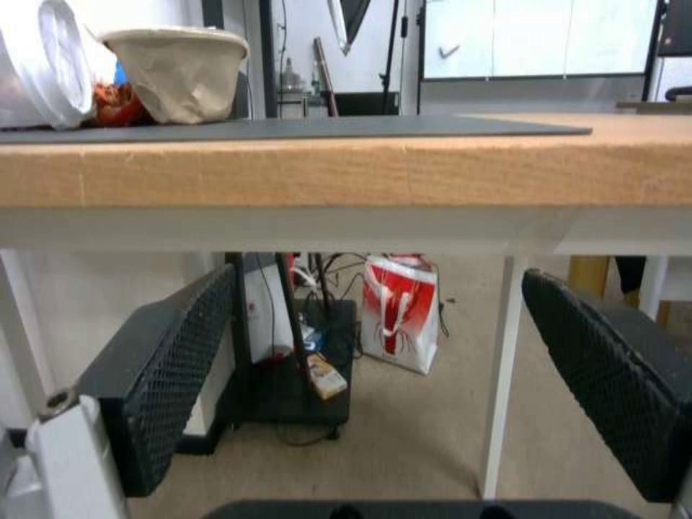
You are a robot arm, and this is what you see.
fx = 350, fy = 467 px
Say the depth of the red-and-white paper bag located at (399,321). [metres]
Its depth is about 1.336 m.
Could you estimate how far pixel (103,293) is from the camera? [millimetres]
I'd say 951 mm.
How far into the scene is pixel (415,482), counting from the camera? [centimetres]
Pixel (415,482) sits about 97.2 cm away.
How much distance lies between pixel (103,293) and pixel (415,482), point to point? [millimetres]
They're about 942 mm apart.
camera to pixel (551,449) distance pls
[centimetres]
105.2 cm.
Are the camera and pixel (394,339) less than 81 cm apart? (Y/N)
N
